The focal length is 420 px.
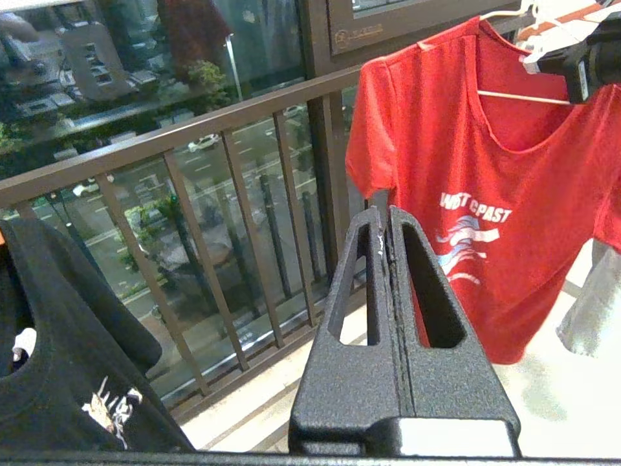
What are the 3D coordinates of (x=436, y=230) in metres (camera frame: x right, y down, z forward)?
(0.221, -0.006, 0.725)

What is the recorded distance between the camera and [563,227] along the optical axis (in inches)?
25.33

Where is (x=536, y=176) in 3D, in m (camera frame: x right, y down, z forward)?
(0.352, -0.089, 0.627)

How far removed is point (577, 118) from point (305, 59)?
68.7 centimetres

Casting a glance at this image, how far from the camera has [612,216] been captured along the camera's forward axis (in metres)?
0.606

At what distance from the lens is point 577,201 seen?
616 millimetres

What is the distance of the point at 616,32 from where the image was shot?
1.343 ft

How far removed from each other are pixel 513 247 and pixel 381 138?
300mm

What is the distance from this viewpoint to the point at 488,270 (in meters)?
0.737

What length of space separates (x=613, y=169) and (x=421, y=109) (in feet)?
0.966

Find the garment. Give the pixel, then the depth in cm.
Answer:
[513, 168], 62.6 cm

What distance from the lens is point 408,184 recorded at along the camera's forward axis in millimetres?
703

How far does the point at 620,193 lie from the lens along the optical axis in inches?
23.11

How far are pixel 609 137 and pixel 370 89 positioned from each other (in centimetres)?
34.8

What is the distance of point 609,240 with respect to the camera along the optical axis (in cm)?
61.5
